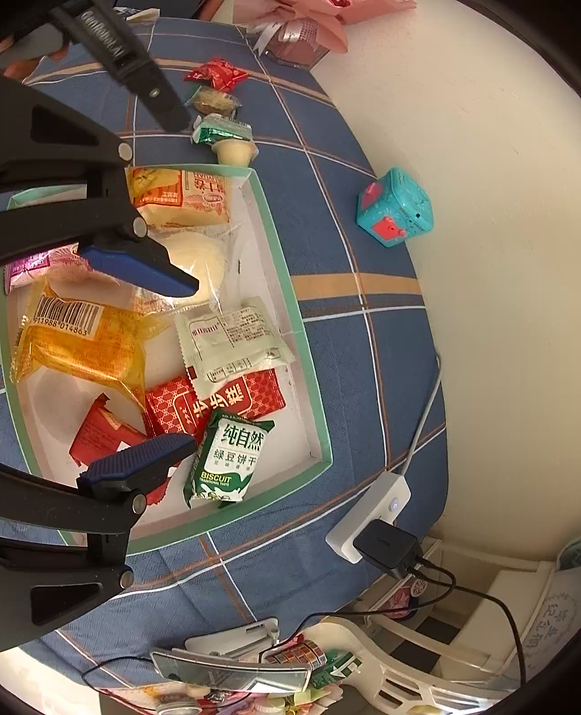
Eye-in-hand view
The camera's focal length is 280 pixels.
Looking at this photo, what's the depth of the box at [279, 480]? 8.8 in
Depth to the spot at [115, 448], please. 6.0 in
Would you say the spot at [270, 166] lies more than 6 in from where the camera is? yep
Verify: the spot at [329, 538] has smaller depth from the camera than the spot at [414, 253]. yep
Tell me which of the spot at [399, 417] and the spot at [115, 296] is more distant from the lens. the spot at [399, 417]
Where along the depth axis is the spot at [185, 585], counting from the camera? 7.1 in
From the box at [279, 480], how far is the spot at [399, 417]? 7.4 in
